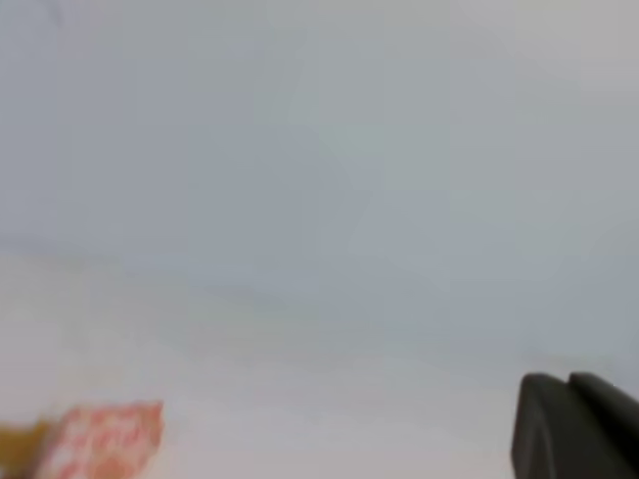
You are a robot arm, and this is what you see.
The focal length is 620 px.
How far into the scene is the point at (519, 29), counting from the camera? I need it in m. Its depth is about 0.562 m.
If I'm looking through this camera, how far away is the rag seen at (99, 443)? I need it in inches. 12.8 in, roughly.
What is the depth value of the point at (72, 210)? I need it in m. 0.581 m or so.
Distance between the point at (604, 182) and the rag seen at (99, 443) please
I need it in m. My estimate is 0.531 m.
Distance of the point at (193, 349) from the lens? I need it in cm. I'd estimate 50.2 cm.
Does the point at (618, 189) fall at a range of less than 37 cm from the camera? No.
